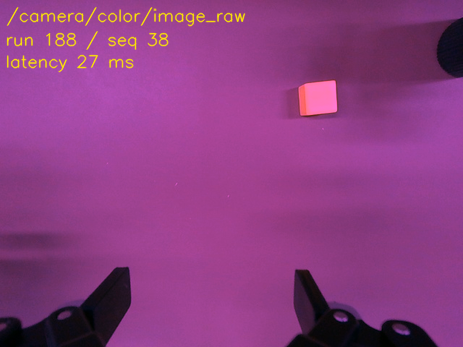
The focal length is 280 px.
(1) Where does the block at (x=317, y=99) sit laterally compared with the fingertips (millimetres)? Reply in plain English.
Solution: Seen from the wrist camera, the block at (x=317, y=99) is offset from the fingertips by 148 millimeters right.
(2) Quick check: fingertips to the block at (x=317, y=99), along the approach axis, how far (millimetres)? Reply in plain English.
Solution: In the pointing direction, the distance still to close between the jaws and the block at (x=317, y=99) is 297 millimeters.
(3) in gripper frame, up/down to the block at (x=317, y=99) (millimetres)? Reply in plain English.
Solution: Aligning the fingers with the block at (x=317, y=99), as seen in the wrist camera, takes a vertical move of 146 millimeters up.
